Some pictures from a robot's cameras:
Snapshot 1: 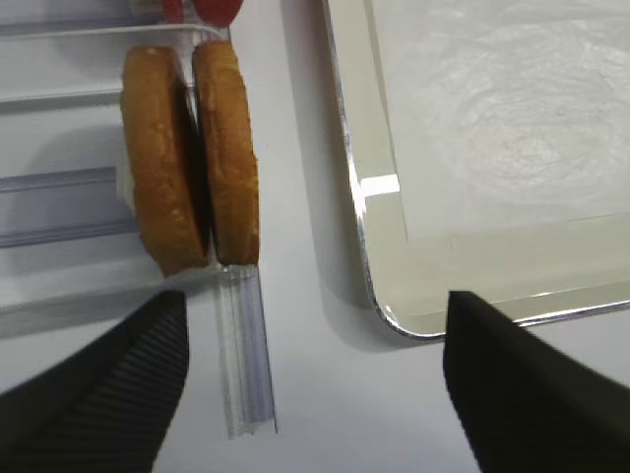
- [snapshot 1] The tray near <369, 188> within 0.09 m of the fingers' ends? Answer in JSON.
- {"answer": false}
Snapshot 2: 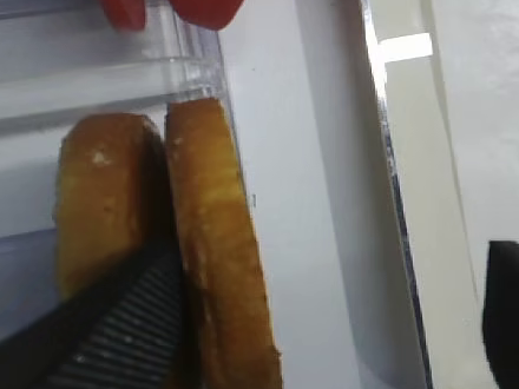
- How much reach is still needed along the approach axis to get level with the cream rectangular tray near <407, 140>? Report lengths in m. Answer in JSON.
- {"answer_m": 0.118}
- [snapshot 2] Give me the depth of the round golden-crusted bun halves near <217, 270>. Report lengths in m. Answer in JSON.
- {"answer_m": 0.124}
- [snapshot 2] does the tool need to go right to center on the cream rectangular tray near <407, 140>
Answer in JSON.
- {"answer": true}
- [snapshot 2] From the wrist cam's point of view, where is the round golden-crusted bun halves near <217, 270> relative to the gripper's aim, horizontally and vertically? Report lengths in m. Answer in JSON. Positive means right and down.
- {"right_m": -0.025, "down_m": -0.001}
